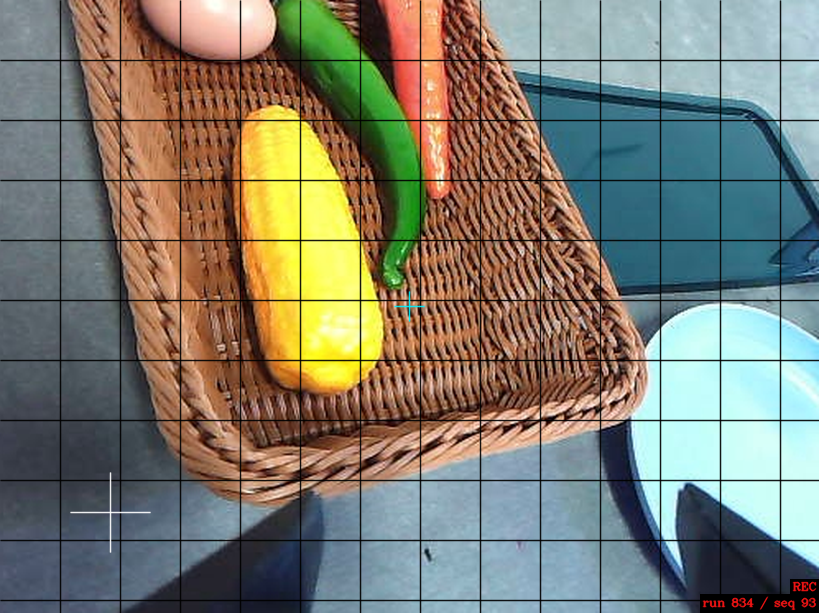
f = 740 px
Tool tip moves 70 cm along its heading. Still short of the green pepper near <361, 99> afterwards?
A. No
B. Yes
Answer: A
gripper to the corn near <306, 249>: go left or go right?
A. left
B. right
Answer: A
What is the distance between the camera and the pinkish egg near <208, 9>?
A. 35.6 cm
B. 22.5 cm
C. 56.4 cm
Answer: A
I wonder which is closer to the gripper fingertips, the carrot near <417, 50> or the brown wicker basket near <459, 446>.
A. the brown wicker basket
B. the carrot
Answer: A
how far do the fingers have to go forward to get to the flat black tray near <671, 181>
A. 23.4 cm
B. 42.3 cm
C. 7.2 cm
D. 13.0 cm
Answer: B
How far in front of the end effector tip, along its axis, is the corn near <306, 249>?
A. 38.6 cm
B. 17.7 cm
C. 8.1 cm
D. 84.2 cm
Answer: B
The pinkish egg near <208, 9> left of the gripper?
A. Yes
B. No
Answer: A
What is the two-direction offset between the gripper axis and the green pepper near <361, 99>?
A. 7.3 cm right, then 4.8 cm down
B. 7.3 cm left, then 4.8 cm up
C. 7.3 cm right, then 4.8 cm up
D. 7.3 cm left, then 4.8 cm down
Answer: B
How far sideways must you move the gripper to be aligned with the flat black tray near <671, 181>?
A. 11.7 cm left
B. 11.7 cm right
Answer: B
